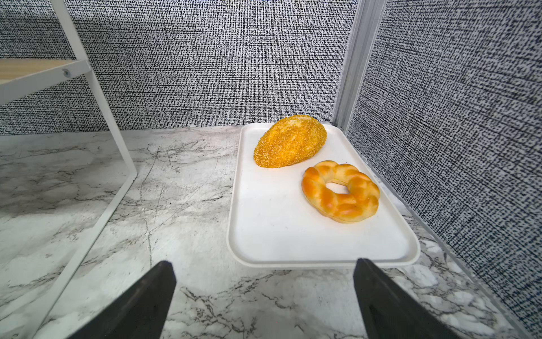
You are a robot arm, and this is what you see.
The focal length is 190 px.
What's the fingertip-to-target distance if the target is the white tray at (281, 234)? 14.4 cm
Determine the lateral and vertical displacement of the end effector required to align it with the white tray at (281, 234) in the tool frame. right by 1.9 cm, down by 8.9 cm
